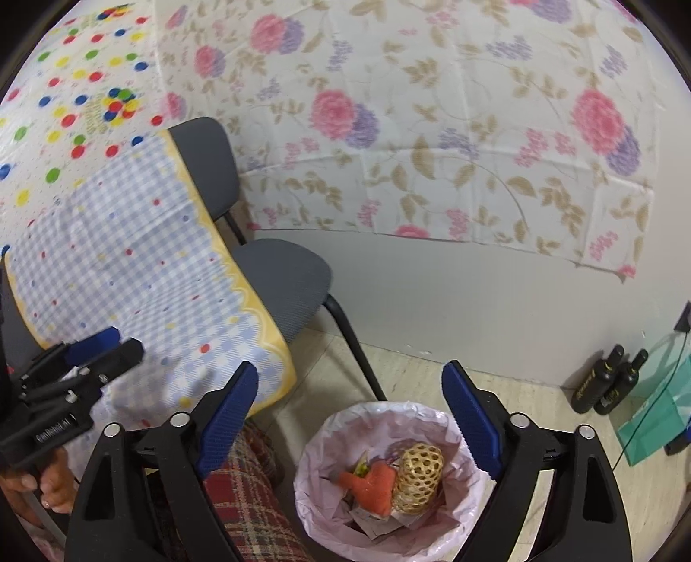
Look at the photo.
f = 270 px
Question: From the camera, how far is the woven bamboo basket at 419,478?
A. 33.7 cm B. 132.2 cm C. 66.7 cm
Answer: A.

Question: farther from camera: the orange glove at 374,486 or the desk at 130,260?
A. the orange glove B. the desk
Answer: B.

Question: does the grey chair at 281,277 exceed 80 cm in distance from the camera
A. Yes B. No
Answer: B.

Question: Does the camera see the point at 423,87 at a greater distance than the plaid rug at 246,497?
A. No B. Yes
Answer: B.

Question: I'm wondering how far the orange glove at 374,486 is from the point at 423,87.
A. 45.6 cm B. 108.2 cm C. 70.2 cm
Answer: C.

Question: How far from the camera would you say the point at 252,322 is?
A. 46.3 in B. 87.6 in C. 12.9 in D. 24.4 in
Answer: C.

